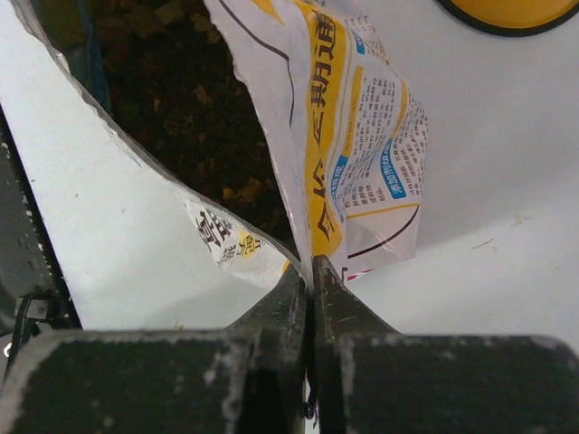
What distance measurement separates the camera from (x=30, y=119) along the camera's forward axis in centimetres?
37.6

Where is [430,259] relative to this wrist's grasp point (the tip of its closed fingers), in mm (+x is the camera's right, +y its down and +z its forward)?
(131, 24, 229)

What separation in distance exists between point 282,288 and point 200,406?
0.251 feet

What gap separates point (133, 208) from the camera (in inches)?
14.71

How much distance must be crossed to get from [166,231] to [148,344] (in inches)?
13.92

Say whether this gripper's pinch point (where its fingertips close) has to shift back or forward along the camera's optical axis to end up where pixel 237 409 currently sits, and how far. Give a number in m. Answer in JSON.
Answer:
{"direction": "back", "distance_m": 0.115}

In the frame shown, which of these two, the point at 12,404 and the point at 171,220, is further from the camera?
the point at 171,220

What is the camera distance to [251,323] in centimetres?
8.6

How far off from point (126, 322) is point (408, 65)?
370 millimetres

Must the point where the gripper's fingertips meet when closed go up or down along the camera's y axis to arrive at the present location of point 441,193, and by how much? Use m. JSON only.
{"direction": "up", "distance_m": 0.041}

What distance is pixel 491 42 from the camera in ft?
1.28

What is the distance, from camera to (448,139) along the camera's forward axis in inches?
15.13

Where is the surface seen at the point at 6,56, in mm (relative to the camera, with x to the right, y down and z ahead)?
(-265, -151, 378)

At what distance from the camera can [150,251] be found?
0.37 metres

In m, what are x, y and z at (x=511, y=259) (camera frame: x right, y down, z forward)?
(0.225, 0.043, 0.380)

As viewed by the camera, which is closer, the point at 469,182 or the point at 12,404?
the point at 12,404

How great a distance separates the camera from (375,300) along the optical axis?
0.38 metres

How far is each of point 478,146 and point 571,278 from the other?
0.547 ft

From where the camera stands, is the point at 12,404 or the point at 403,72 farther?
the point at 403,72

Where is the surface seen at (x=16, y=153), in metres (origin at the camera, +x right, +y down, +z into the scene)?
(-0.253, -0.059, 0.374)

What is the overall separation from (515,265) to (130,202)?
382 millimetres

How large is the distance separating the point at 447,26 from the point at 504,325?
310 millimetres

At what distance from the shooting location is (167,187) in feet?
1.23

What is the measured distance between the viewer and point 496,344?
0.107ft

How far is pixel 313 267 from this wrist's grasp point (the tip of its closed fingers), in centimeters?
2.3
